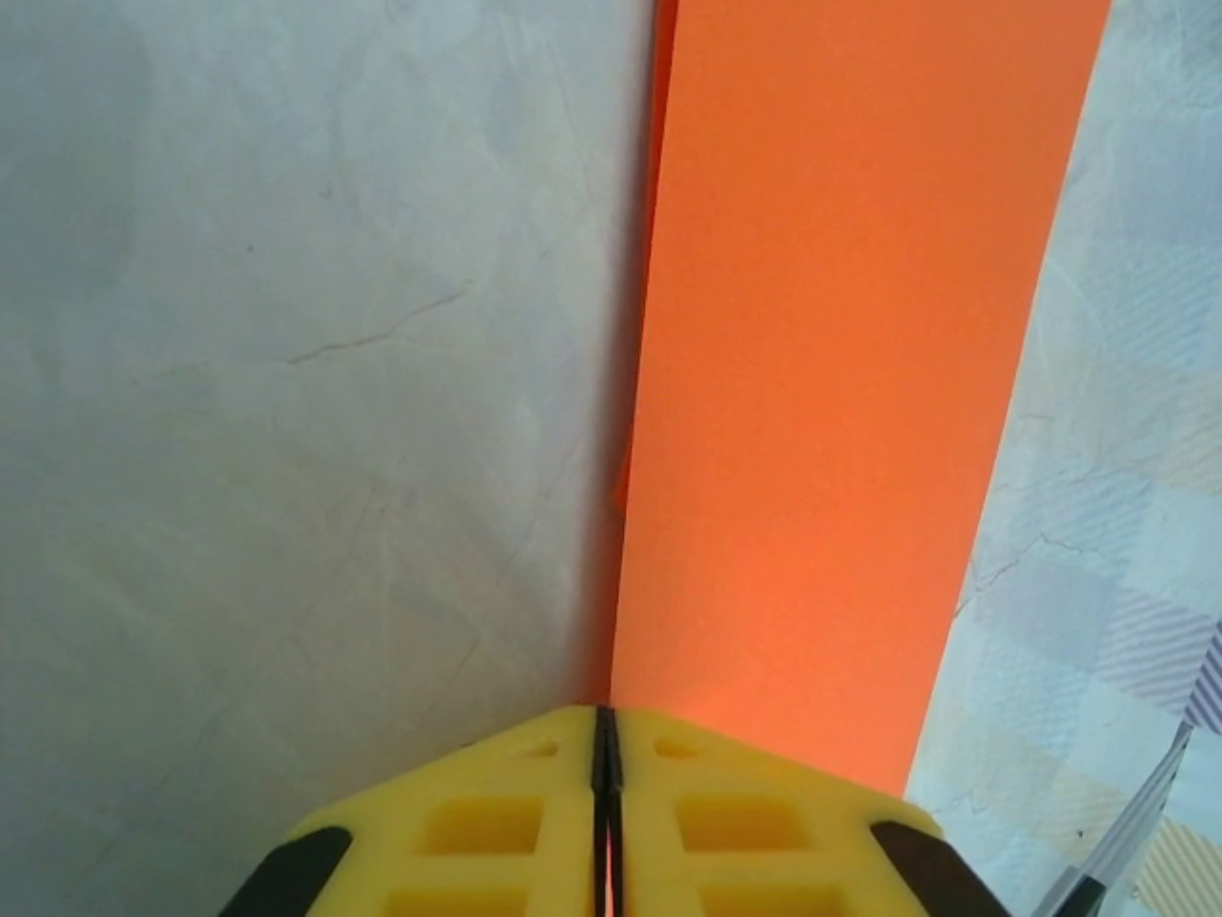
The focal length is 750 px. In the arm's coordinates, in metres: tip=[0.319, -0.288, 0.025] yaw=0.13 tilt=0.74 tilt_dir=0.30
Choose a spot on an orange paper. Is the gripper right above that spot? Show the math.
Orange paper: at (841, 383)
Where the gripper would land: (575, 721)
Offset right in the image ≈ 0.048 m
Offset up in the image ≈ 0.038 m
Image right, in the arm's axes = (cos(yaw), sin(yaw)) = (cos(0.13), sin(0.13)) = (0.992, 0.130)
Image up, in the arm's axes = (-sin(yaw), cos(yaw)) = (-0.130, 0.992)
Move = offset right * image right + offset up * image up = 0.048 * (0.992, 0.130) + 0.038 * (-0.130, 0.992) = (0.043, 0.044) m
Goal = tip + move = (0.319, -0.288) + (0.043, 0.044) = (0.362, -0.244) m
Distance to move = sqrt(0.043^2 + 0.044^2) = 0.062 m
Lined up (within 0.02 m)? 0.062 >= 0.02, so no
